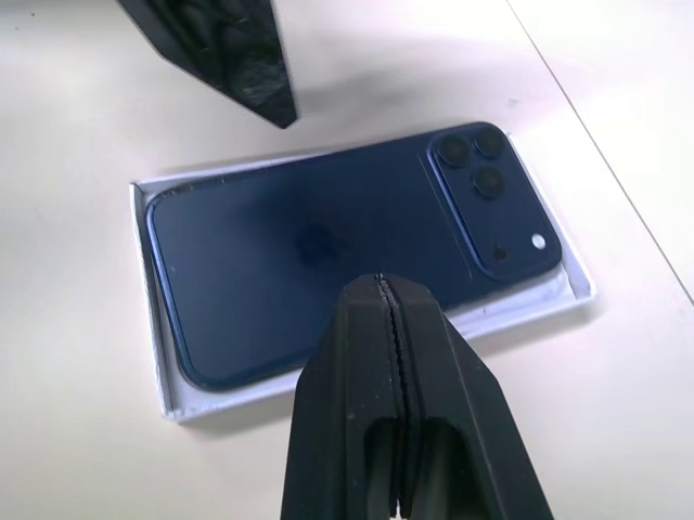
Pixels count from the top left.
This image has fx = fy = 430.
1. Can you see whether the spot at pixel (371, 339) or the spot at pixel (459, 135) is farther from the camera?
the spot at pixel (459, 135)
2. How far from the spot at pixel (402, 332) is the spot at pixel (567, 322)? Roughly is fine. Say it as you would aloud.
seventeen centimetres
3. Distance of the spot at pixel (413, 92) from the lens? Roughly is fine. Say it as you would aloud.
twenty-four centimetres
